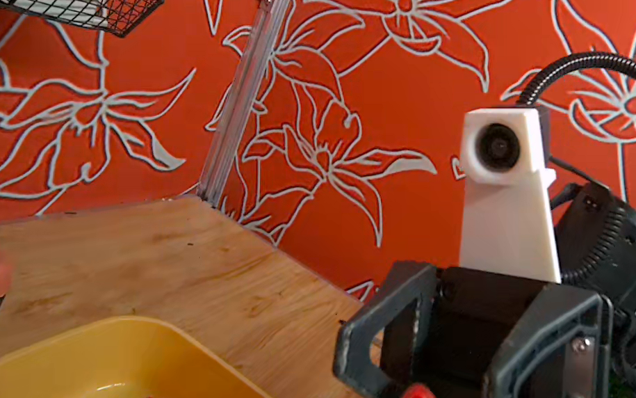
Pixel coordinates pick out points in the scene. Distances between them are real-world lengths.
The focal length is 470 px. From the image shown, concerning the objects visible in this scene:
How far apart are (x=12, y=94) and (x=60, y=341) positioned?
344mm

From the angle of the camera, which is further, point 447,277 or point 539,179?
point 447,277

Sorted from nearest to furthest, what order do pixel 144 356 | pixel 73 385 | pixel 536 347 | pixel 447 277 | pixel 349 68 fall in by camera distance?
pixel 536 347 < pixel 447 277 < pixel 73 385 < pixel 144 356 < pixel 349 68

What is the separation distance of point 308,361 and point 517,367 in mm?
472

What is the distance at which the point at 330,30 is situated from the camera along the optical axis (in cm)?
85.9

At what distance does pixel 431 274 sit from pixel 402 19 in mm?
665

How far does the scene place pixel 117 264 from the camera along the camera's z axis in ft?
2.195

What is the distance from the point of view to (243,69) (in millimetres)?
931

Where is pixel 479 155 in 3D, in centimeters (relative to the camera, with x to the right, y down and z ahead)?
(7.9, -2.0, 21.3)

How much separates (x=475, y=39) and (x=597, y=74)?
0.659 ft

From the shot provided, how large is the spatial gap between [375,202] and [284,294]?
230 millimetres

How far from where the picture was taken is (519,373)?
0.165 metres

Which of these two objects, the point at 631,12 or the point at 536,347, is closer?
the point at 536,347

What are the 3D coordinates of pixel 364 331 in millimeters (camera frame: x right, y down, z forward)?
(19, 46, 179)

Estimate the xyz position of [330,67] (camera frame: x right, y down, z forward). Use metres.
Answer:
(0.030, -0.229, 0.867)

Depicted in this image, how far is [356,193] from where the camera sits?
867 millimetres

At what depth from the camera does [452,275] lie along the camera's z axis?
226 millimetres

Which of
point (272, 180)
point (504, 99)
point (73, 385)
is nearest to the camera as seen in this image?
point (73, 385)

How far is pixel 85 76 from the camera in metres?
0.702

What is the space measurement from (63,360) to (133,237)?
31.7 cm

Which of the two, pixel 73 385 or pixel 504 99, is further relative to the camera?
pixel 504 99

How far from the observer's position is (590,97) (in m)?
0.651

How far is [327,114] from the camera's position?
2.888 ft
